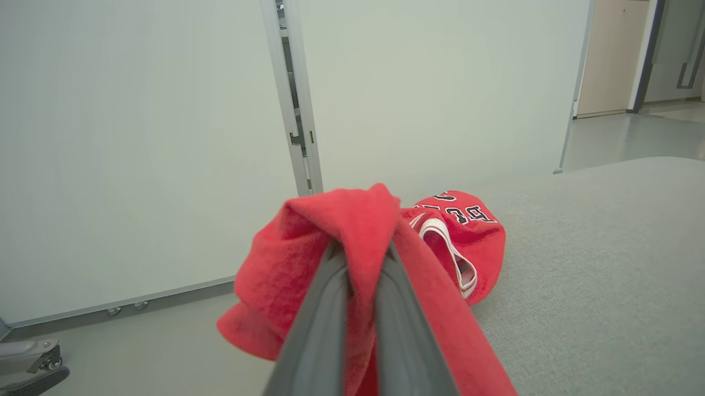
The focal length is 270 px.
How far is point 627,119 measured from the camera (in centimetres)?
284.5

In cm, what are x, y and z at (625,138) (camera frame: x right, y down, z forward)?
(238.4, -51.5, 222.2)

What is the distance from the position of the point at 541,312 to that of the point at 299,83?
2.313 feet

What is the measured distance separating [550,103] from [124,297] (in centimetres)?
155.3

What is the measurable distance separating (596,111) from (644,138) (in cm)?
78.5

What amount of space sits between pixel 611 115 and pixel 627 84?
35.4 centimetres

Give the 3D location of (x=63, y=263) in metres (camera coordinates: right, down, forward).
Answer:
(-0.810, 0.185, 0.725)

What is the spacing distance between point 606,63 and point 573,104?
2717 mm

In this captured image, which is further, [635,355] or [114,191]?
[114,191]

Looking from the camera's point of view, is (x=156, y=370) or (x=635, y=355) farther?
(x=156, y=370)

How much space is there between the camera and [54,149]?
63.1 cm

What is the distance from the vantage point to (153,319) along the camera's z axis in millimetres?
827

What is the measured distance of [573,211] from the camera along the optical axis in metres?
0.467

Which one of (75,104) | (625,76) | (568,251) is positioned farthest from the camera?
(625,76)

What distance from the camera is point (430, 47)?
2.522 ft

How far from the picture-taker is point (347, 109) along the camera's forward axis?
775 mm

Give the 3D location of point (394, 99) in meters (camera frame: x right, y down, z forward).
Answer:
(0.130, -0.292, 0.797)

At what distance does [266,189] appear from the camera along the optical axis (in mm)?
800

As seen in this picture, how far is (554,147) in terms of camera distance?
1007mm

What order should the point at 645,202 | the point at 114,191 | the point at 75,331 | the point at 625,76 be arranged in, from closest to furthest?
the point at 645,202 < the point at 114,191 < the point at 75,331 < the point at 625,76

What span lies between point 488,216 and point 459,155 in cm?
59.6

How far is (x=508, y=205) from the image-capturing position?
0.514 m

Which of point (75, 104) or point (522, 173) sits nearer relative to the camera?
point (75, 104)
